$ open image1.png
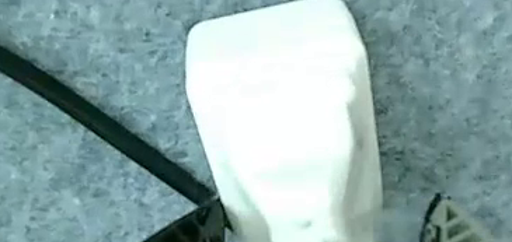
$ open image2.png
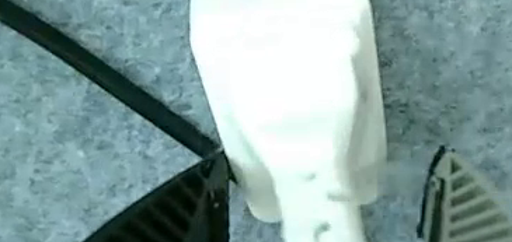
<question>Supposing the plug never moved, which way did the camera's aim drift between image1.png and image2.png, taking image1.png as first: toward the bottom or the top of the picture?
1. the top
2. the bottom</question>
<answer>2. the bottom</answer>
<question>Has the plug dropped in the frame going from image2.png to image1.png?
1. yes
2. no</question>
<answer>1. yes</answer>
